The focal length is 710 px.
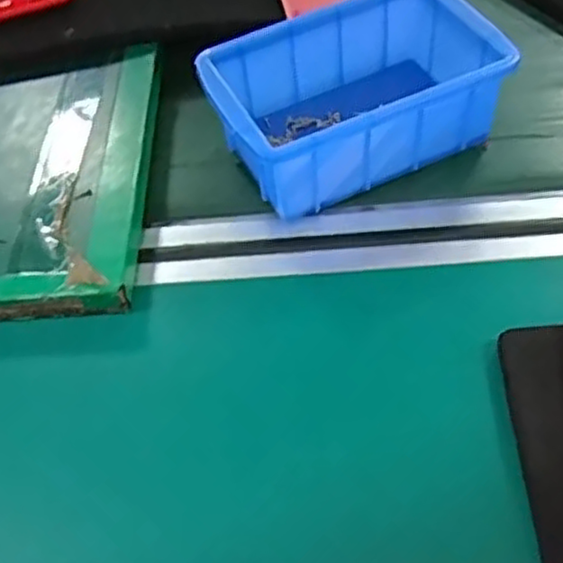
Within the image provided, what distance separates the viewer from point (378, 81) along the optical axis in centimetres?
44.7

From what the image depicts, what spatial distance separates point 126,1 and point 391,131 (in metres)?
0.22

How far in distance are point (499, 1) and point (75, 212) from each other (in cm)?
31.6

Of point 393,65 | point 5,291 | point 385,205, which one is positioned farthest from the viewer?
point 393,65

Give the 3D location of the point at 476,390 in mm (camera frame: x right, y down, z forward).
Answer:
(86, 48, 307)

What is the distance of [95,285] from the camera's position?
33.9 cm

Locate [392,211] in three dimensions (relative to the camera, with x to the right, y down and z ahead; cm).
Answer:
(6.0, -3.7, 38.4)

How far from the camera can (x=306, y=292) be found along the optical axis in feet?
1.16

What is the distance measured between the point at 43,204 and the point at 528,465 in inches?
10.69

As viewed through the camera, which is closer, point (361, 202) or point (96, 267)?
point (96, 267)

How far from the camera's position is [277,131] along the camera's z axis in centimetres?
41.7

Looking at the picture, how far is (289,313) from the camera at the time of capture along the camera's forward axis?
1.142 ft

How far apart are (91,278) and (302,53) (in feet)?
0.59

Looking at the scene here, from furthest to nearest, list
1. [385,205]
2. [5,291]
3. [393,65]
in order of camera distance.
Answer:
1. [393,65]
2. [385,205]
3. [5,291]

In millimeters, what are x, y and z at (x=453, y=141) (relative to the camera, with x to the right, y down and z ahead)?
(93, -75, 390)

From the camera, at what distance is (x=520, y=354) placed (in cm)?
30.3

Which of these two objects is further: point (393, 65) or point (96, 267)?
point (393, 65)

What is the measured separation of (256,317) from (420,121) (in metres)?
0.13

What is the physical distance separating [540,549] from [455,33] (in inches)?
10.88

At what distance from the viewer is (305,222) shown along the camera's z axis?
37.9 cm

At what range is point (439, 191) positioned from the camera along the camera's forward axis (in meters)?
0.40

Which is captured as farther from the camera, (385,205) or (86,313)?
(385,205)

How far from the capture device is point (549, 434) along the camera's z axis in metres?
0.28
